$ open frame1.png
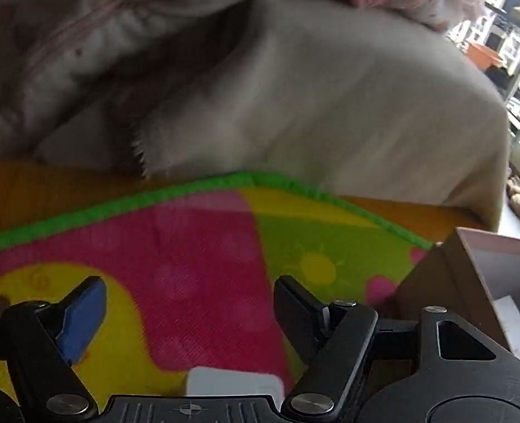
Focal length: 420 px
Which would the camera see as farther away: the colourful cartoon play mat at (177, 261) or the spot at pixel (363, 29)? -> spot at pixel (363, 29)
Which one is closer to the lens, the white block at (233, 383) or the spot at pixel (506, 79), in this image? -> white block at (233, 383)
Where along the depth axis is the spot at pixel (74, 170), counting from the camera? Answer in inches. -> 10.3
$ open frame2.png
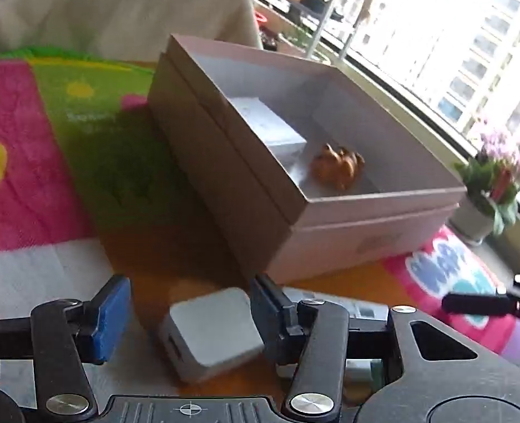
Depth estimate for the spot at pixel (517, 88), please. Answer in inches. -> 77.2
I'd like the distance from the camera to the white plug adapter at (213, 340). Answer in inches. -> 6.9
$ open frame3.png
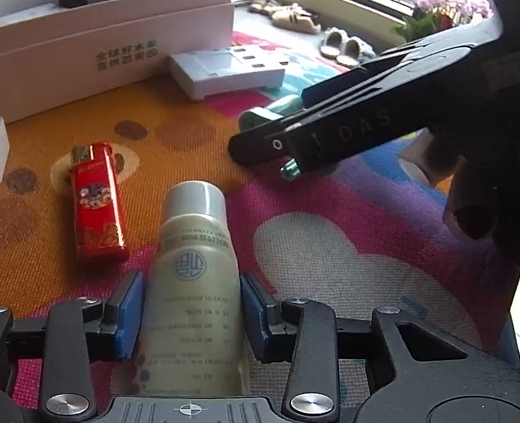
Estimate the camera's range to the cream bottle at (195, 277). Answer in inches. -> 5.1
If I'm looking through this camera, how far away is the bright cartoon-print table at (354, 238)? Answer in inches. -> 8.2
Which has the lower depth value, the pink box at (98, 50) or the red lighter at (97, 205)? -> red lighter
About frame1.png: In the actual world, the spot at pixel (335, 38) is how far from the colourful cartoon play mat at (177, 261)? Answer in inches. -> 6.8
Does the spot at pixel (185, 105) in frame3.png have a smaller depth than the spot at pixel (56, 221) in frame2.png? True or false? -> false
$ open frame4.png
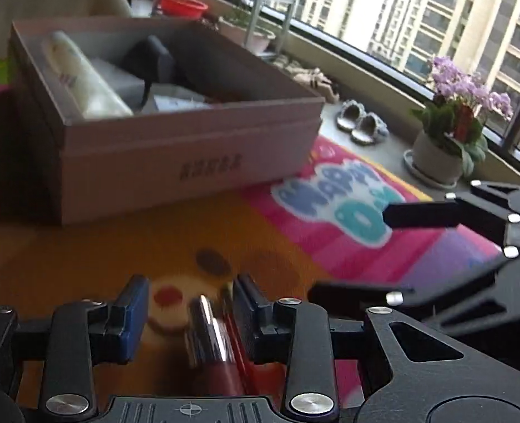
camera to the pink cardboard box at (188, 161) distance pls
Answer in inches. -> 9.8
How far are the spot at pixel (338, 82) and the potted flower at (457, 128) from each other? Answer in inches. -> 31.3
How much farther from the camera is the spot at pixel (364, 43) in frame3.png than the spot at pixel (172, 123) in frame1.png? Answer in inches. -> 60.6
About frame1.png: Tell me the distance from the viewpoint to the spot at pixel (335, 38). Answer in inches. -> 10.0
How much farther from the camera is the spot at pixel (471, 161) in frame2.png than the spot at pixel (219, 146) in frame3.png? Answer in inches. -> 54.4
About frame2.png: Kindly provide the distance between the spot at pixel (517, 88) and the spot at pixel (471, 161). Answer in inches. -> 31.3
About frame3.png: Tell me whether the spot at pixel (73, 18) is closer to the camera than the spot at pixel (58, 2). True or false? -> true
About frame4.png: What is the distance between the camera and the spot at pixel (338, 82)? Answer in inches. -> 84.6
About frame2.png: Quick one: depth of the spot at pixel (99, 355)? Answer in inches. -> 3.6
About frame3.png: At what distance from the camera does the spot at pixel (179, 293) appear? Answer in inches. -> 4.9
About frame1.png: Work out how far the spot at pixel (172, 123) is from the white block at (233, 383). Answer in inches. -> 6.0
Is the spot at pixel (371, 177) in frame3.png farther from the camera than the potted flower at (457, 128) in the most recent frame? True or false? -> false
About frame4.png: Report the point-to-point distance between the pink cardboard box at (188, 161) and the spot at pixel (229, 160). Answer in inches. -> 1.3
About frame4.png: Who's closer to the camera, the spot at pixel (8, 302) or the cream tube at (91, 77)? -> spot at pixel (8, 302)
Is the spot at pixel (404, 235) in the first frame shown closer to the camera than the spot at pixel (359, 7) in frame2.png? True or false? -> true
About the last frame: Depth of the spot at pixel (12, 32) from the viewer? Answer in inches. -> 10.9
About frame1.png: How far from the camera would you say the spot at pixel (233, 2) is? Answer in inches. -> 10.0
